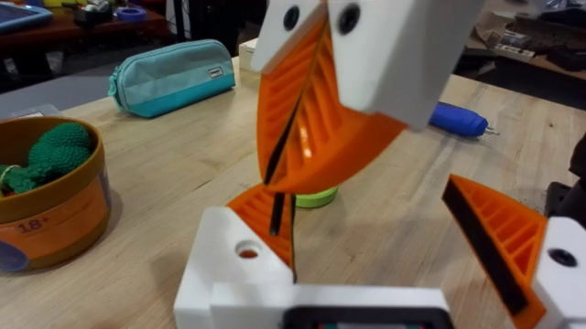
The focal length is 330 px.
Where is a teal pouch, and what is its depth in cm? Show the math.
Position in the image: (174, 78)
Edge pixels: (110, 95), (231, 61)
Span in pixels = sqrt((231 - 110)^2 + (95 - 61)^2) = 126 px
True span: about 22.8 cm
Distance from the camera = focal length * true span / span in pixels = 330 * 22.8 / 126 = 59.7 cm
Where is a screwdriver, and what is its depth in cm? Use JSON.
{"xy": [458, 119], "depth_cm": 58.2}
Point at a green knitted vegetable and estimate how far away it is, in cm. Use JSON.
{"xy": [50, 151], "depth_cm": 31.2}
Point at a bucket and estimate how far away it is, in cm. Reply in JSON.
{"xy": [64, 219], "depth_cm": 29.5}
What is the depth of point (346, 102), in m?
0.095
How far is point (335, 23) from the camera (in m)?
0.102
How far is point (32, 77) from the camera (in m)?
1.310
